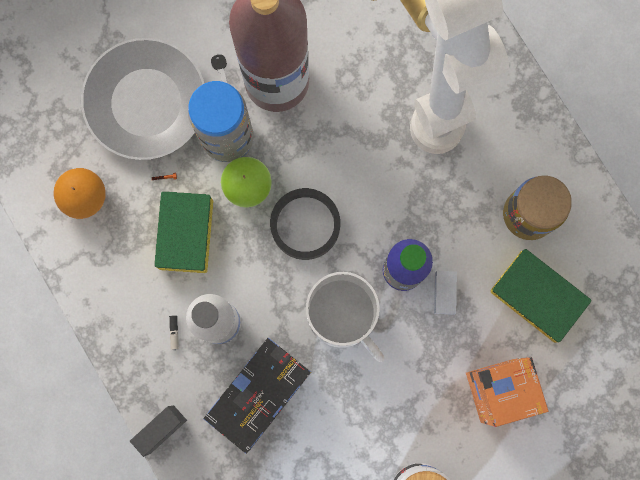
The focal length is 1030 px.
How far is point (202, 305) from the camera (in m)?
1.177
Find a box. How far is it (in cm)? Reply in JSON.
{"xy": [158, 430], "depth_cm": 127.5}
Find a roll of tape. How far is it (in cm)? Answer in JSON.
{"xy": [292, 197], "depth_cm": 135.3}
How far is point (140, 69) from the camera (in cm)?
139.4
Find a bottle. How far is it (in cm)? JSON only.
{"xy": [213, 319], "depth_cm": 117.5}
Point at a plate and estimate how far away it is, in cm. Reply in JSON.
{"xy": [140, 98], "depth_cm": 138.9}
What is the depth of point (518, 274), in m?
1.336
